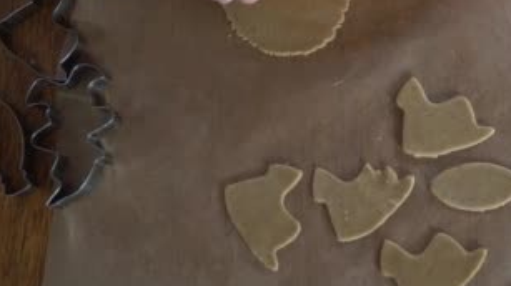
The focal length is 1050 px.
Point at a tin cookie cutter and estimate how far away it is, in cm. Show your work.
Pixel: (94, 137)
Edge pixels: (69, 202), (75, 65)
Size in the image = sqrt((75 - 69)^2 + (202 - 65)^2) = 137 px
Physical size ≈ 10.7 cm
Distance = focal length * physical size / size in the image = 1050 * 10.7 / 137 = 82.0 cm
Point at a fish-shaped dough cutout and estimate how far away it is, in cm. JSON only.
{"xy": [483, 187], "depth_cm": 79.4}
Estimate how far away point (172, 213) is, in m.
0.796
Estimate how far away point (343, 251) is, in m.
0.782
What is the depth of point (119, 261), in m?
0.784
